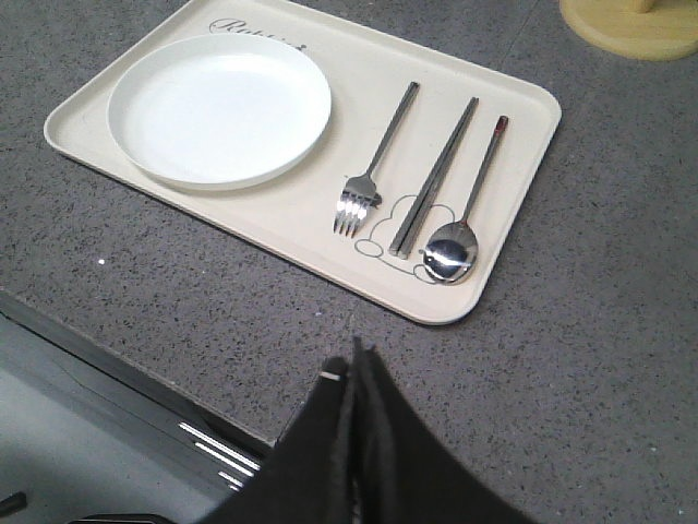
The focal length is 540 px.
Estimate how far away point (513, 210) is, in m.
0.41
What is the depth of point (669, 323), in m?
0.37
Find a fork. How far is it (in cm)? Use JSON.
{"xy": [360, 195], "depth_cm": 41.4}
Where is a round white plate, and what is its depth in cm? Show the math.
Position in the image: (214, 111)
Opposite edges: (107, 111), (329, 111)
Size in the image = 329 - 107 = 222 px
Real size: about 18.2 cm
Depth = focal length * real size / size in the image = 540 * 18.2 / 222 = 44.3 cm
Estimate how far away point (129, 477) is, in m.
1.10
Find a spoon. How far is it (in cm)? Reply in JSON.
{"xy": [452, 246], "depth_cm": 38.4}
